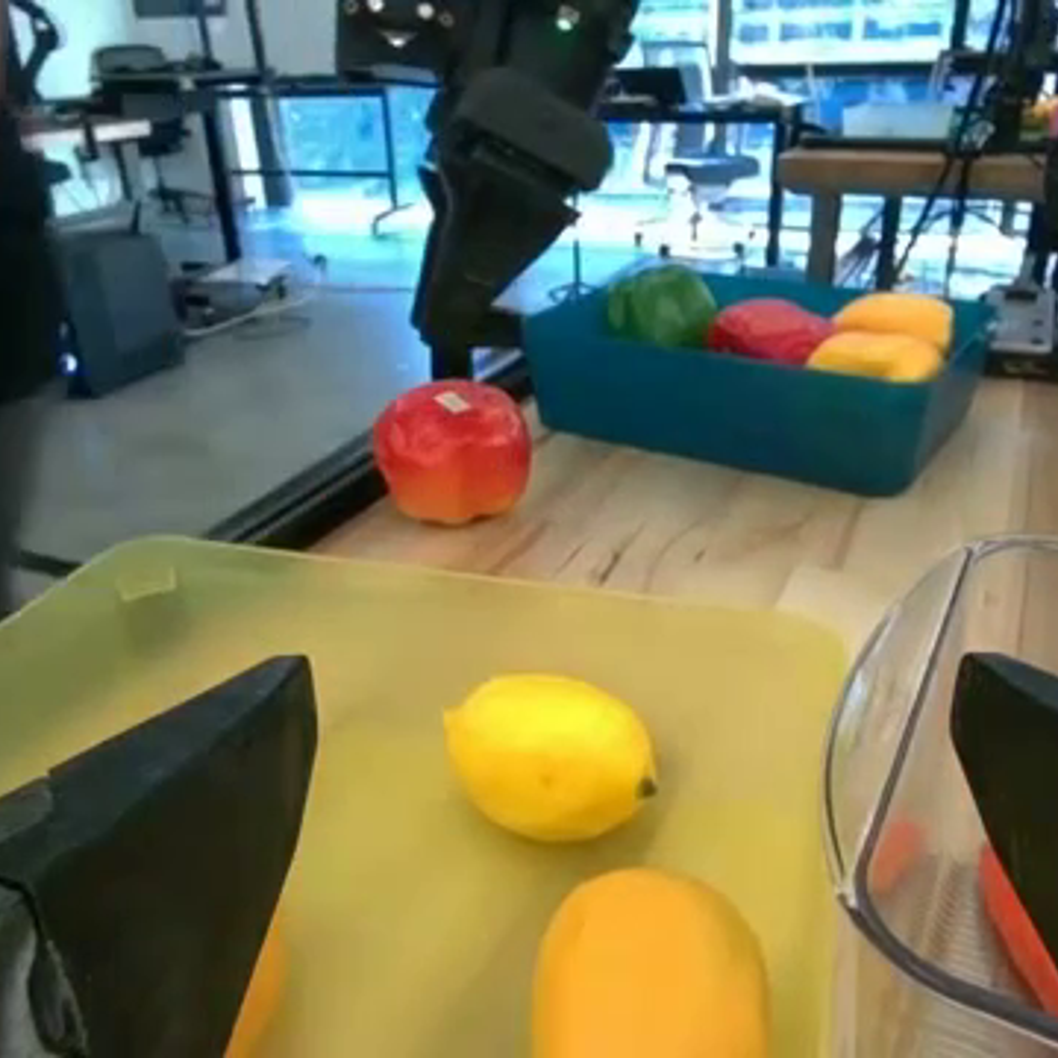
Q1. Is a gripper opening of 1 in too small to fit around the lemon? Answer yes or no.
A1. yes

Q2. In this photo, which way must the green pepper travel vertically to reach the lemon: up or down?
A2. down

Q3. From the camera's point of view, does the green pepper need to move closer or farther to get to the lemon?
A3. closer

